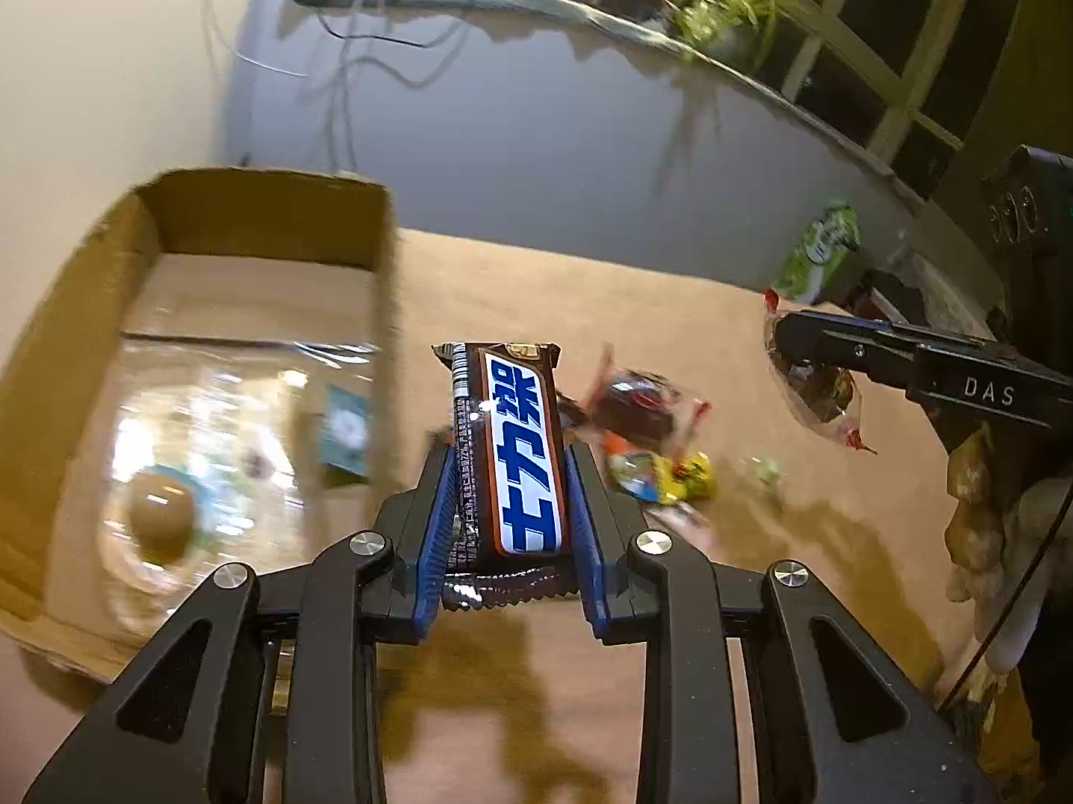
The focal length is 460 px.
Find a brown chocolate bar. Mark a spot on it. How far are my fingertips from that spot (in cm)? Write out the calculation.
Where the fingertips would meet: pixel (510, 457), depth ≈ 13.1 cm
Brown chocolate bar: pixel (508, 554), depth ≈ 9.3 cm
Ahead = object depth - fingertip depth = 9.3 - 13.1 = -3.8 cm
Right of the fingertips ≈ 0.0 cm
Down from the fingertips ≈ 1.3 cm
Total distance = √(ahead² + right² + down²) = √((-3.8)² + 0.0² + 1.3²) = 4.0 cm
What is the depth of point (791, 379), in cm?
17.2
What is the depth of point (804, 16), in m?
1.08
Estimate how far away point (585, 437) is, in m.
0.24
